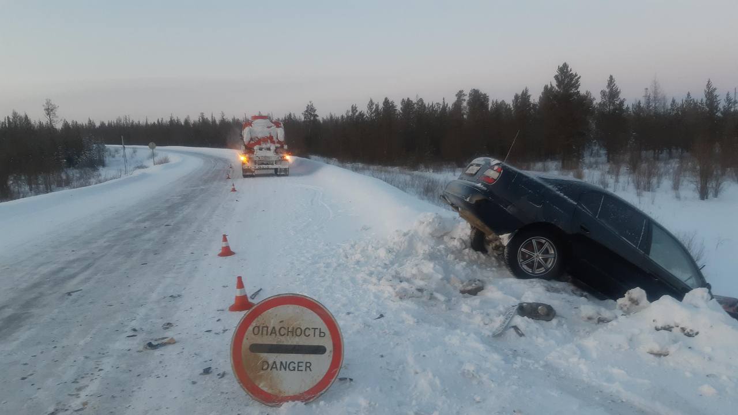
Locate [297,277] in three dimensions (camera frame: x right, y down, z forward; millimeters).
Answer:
(-999, 979, 6340)

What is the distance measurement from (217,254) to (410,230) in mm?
3332

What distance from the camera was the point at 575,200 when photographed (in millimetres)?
5738

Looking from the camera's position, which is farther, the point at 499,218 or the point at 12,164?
the point at 12,164

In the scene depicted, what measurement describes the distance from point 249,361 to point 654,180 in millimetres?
27530

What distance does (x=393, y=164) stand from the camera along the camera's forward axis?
153 feet

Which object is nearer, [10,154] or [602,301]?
[602,301]

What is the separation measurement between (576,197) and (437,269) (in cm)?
200

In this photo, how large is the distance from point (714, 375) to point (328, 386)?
2988 millimetres

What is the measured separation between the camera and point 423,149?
163 ft

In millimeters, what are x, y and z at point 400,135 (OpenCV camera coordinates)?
(3555, -8008, 50188)

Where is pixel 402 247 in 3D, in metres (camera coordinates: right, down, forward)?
(0.52, 0.62, 6.99)

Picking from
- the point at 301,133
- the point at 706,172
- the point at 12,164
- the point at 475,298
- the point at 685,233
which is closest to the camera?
the point at 475,298

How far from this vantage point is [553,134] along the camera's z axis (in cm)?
4116

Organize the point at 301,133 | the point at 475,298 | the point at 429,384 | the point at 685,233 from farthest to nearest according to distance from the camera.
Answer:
the point at 301,133 → the point at 685,233 → the point at 475,298 → the point at 429,384

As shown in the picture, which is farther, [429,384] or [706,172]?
[706,172]

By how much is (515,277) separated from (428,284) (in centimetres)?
119

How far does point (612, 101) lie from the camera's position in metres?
52.8

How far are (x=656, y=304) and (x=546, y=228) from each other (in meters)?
1.67

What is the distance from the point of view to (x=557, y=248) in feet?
18.9

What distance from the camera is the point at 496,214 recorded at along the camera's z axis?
583cm

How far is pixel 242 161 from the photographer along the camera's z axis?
23.0m

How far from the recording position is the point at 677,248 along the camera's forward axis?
5.76 meters
